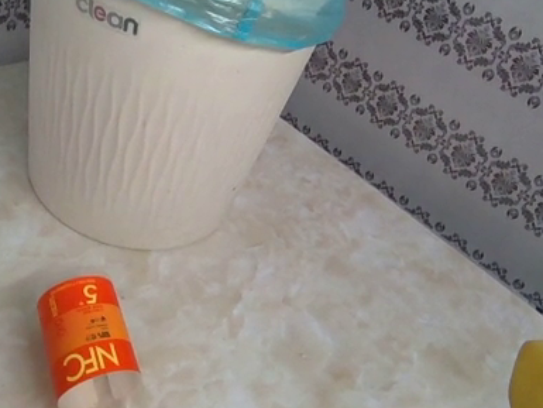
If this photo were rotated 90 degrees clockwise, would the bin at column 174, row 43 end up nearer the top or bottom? top
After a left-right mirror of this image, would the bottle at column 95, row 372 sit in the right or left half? right
